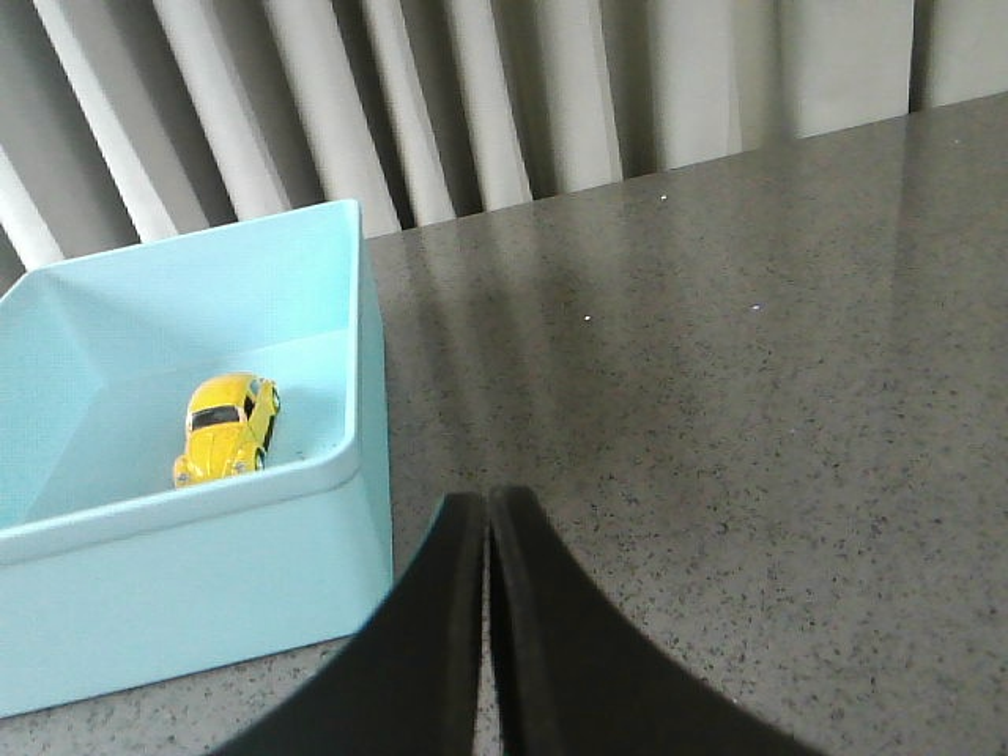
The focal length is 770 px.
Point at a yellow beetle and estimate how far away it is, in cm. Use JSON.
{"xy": [237, 405], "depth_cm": 45.9}
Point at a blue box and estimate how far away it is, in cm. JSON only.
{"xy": [137, 581], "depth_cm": 29.8}
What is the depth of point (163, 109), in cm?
70.7
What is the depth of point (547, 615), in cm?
7.8
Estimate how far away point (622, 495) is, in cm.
38.2
